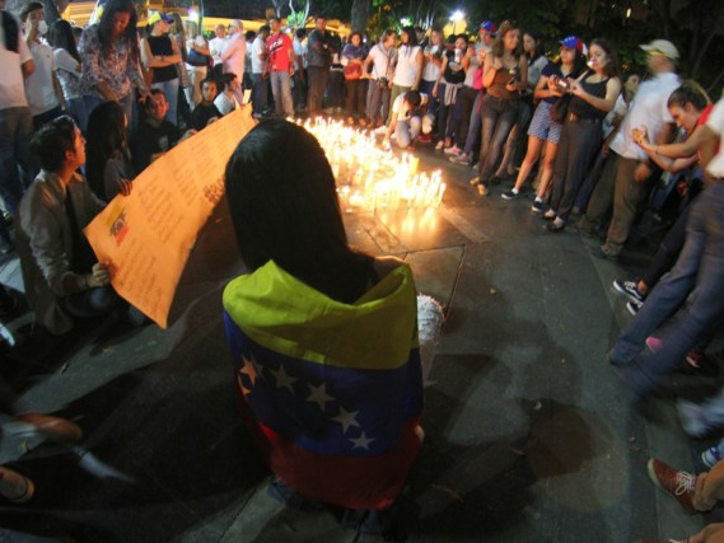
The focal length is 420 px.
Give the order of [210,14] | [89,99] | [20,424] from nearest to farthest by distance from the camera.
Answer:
[20,424] < [89,99] < [210,14]

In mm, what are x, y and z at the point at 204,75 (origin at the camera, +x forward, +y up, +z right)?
(9665, 4588, -3702)

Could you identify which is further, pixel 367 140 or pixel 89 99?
pixel 367 140

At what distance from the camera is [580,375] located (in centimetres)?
337

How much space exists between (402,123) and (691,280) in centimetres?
619

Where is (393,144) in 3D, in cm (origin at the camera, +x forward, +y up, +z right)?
(870, 263, 65)

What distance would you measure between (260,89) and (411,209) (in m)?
6.96

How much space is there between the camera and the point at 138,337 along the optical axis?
3.23m

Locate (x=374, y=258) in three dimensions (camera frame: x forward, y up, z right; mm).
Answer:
(1752, 53, 51)

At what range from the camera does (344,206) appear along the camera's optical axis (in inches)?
227

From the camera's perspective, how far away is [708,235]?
2.79 metres

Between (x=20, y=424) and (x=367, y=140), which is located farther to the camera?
(x=367, y=140)

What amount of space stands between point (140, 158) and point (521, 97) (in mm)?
5616

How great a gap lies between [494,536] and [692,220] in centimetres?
245

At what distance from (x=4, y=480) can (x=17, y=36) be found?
4.06 metres

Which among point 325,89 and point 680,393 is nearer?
point 680,393

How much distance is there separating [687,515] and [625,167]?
11.9ft

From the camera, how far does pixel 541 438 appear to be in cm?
281

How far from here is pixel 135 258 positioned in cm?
270

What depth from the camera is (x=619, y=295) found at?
14.6ft

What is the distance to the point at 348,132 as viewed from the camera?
812cm

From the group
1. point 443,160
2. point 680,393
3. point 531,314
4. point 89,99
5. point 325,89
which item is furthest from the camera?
point 325,89

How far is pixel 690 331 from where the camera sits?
300 cm
